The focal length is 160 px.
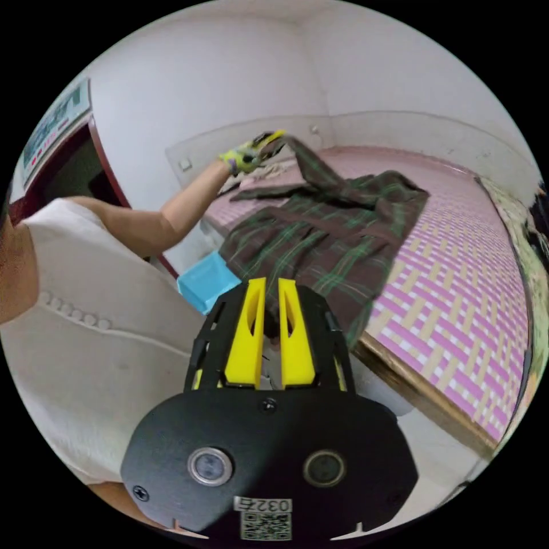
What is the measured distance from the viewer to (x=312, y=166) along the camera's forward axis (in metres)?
0.406

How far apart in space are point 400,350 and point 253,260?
0.974 ft

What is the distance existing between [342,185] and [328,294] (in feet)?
1.241

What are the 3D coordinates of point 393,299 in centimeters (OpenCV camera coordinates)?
(17.2, 2.7, 19.4)

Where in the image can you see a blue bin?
[206,281]

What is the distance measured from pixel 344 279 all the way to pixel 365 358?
4.77 inches

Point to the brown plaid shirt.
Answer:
(326,240)

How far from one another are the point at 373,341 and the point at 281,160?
6.172ft

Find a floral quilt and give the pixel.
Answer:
(532, 251)

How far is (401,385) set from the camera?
0.140 m

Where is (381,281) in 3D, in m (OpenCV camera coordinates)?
(0.160, 0.000, 0.209)

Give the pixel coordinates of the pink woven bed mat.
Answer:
[457, 298]

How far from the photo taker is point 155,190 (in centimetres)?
99.7

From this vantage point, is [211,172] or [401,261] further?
[211,172]

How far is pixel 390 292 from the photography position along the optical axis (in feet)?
0.663

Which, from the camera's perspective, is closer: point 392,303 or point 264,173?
point 392,303

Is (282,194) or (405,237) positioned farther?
(282,194)

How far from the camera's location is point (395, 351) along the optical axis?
0.491 feet

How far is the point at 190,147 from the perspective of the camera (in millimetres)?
960

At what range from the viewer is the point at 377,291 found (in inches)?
8.01

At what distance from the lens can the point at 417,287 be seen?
0.189m
